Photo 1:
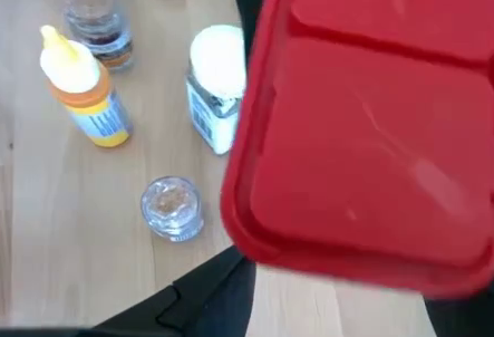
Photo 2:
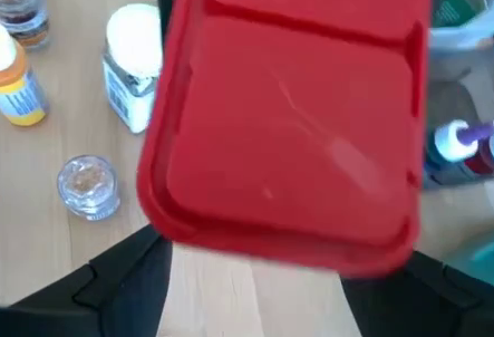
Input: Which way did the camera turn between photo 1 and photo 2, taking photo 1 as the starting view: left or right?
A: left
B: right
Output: B
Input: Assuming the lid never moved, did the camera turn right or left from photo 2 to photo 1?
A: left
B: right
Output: A
